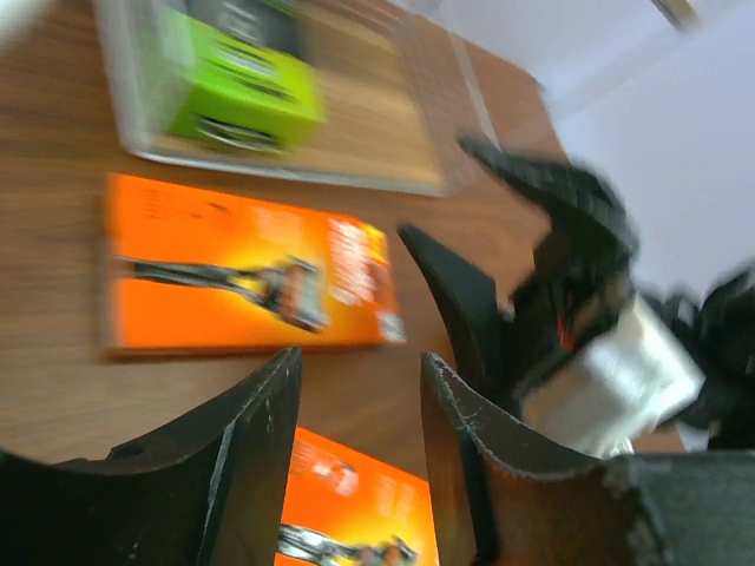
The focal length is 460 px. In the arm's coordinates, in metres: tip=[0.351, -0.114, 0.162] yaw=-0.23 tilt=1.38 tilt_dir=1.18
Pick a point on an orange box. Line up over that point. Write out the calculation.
Orange box: at (237, 271)
Going straight down, the gripper lands at: (195, 430)
Offset right in the image ~ 0.001 m
Offset up in the image ~ 0.091 m
Image right, in the arm's axes = (cos(yaw), sin(yaw)) = (cos(-0.23), sin(-0.23)) = (0.974, -0.228)
Image up, in the arm's axes = (-sin(yaw), cos(yaw)) = (0.228, 0.974)
Move = offset right * image right + offset up * image up = 0.001 * (0.974, -0.228) + 0.091 * (0.228, 0.974) = (0.022, 0.088) m
New position = tip + move = (0.351, -0.114) + (0.022, 0.088) = (0.373, -0.026) m
Length of the move = sqrt(0.022**2 + 0.088**2) = 0.091 m
Lined up before the move (within 0.02 m)? 0.091 >= 0.02, so no
